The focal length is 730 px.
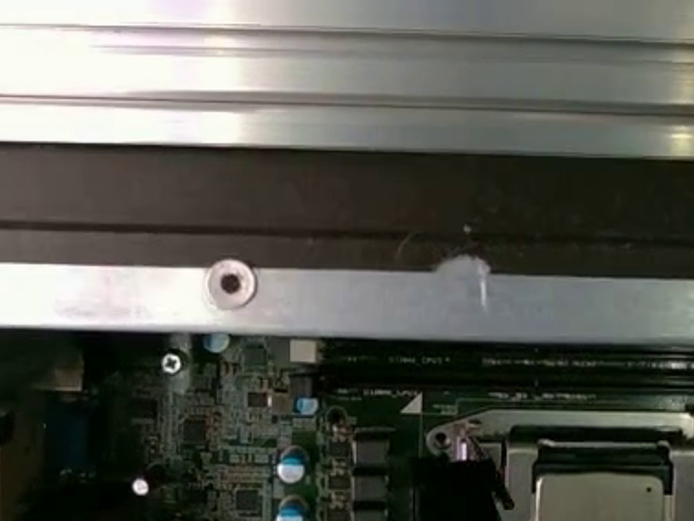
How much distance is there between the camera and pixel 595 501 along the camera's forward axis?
0.212 metres

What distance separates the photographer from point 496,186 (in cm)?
7.0

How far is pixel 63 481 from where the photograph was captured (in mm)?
222

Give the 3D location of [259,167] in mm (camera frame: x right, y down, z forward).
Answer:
(-8, -9, 71)

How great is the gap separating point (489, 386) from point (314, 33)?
12.6 cm

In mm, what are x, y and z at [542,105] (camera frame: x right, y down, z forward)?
(65, -52, 236)

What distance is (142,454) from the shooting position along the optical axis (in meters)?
0.228

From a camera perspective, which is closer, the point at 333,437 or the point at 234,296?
the point at 234,296

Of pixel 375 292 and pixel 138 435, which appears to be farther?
pixel 138 435

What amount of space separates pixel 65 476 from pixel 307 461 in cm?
7.0

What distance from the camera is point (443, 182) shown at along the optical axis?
0.229 feet

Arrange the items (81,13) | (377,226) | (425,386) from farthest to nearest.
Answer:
(81,13), (425,386), (377,226)

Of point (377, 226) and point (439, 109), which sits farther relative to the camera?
point (439, 109)

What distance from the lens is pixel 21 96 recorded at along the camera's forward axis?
24.7 centimetres

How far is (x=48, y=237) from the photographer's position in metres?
0.074

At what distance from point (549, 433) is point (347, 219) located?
169 mm

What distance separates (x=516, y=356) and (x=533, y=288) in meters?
0.152

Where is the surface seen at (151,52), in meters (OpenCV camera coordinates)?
(-0.065, -0.069, 0.242)

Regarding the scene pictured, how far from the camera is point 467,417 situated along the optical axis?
0.724 ft

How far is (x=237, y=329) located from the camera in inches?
2.90

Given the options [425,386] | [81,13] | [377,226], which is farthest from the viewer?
[81,13]

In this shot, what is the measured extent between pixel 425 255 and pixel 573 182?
16 millimetres

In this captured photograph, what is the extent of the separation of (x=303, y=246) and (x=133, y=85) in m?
0.193
